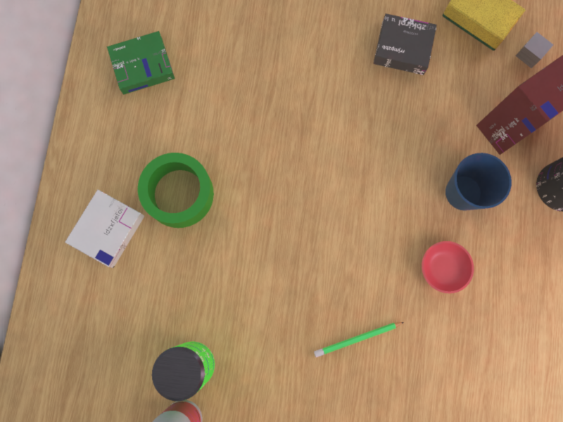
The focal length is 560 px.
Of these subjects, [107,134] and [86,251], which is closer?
[86,251]

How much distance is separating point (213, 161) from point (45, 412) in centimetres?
43.9

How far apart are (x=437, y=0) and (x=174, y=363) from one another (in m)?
0.699

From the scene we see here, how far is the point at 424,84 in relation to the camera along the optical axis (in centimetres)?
88.8

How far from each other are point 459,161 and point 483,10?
0.240 meters

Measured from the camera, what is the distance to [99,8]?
907 mm

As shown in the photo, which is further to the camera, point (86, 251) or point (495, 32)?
point (495, 32)

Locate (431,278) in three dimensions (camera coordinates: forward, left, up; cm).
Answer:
(82.5, -22.3, -10.1)

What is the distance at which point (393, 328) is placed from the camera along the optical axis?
0.813 m

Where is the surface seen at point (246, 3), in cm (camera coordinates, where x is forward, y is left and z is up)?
(91.0, 5.7, 33.9)

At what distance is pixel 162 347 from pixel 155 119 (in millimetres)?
351

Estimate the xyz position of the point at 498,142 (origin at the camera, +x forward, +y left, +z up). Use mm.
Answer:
(847, -331, 105)

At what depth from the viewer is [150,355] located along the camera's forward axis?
81.1 centimetres

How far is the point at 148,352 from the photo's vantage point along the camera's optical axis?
812 millimetres

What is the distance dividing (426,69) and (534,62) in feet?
0.570

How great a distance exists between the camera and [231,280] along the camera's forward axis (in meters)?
0.831

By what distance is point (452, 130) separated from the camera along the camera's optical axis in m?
0.875

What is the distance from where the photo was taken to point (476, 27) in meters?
0.874

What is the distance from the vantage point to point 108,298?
82.5cm

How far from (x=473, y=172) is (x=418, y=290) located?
19.7cm
